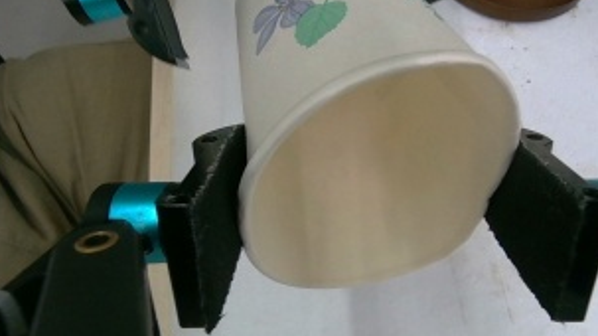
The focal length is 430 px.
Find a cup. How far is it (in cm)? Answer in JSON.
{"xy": [389, 198], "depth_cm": 11.8}
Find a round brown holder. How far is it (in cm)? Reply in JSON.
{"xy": [518, 0], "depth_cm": 26.9}
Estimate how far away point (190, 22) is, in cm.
27.1
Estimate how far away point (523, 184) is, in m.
0.091
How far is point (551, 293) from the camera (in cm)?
8.5
